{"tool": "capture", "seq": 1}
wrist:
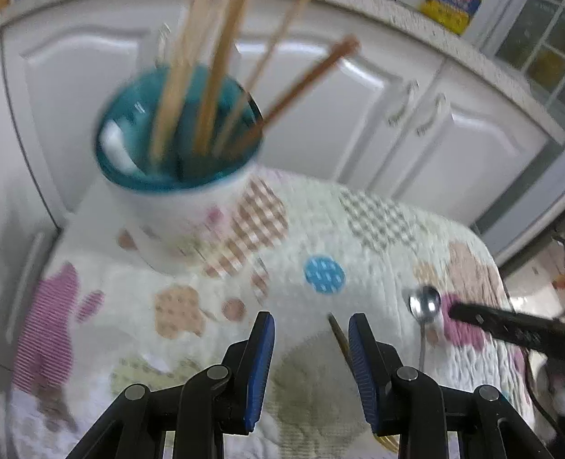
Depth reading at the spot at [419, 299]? ~265 mm
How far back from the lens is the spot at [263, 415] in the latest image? ~174 mm
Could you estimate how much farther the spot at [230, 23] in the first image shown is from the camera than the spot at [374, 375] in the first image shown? ~99 mm
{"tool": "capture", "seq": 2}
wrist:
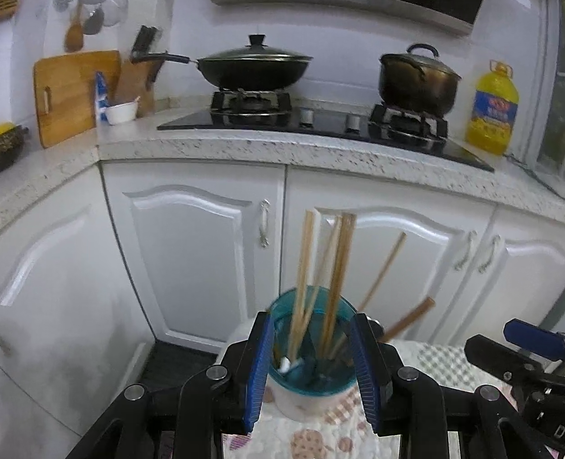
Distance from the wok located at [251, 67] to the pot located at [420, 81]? ~405 mm
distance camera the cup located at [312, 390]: ~233 mm
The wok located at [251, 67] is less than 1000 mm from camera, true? Yes
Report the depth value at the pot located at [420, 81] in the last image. ~541 mm
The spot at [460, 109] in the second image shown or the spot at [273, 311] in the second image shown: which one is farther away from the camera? The spot at [460, 109] in the second image shown
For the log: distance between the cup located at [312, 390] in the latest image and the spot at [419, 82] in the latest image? ~671 mm
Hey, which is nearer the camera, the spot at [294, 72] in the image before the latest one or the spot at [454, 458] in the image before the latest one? The spot at [454, 458] in the image before the latest one
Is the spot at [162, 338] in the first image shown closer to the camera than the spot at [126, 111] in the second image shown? Yes
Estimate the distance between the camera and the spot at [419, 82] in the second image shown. ~547 mm
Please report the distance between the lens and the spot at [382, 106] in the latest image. ~676 mm
